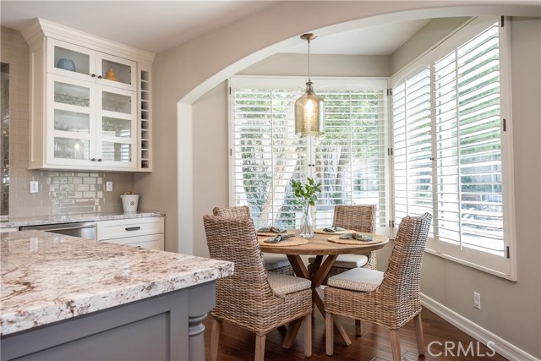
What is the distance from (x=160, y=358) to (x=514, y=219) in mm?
2321

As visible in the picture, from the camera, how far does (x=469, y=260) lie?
274cm

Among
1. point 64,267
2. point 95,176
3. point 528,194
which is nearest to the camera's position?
point 64,267

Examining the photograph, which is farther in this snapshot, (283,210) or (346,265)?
(283,210)

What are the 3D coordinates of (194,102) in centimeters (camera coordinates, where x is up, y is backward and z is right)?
(85, -390, -83)

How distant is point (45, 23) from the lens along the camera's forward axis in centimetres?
311

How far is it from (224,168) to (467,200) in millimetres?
2390

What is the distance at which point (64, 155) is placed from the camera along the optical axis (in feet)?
10.9

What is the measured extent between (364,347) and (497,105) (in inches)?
75.6

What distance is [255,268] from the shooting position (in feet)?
6.85

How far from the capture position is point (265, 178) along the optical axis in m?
3.92

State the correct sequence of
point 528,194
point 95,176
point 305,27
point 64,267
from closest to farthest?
point 64,267
point 528,194
point 305,27
point 95,176

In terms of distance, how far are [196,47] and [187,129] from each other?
840mm

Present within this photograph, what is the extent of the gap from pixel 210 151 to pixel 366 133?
1.79 m

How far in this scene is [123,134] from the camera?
148 inches

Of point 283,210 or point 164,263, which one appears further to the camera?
point 283,210

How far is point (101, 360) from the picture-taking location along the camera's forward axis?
783 millimetres

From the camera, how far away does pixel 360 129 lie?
13.4ft

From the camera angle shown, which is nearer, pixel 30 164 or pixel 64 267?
pixel 64 267

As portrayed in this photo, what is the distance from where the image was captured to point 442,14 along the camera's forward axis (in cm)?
228

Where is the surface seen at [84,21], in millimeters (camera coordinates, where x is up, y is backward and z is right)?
(1407, -3141, -1650)

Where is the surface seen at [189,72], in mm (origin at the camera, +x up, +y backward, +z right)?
(1096, -3592, -817)

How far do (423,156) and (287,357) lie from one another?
219 centimetres
